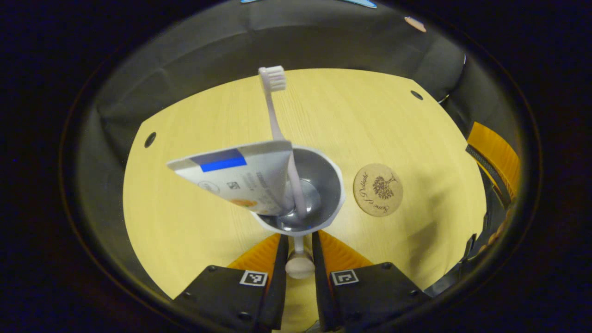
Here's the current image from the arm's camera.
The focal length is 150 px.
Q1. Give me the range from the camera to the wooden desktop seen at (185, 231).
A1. 18.3 centimeters

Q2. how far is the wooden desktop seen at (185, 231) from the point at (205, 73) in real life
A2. 48.8 centimeters

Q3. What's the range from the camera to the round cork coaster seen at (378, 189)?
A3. 21.0 centimeters

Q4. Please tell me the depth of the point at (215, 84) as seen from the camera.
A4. 34.7 centimeters

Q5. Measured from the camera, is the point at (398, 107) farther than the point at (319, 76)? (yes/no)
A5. No

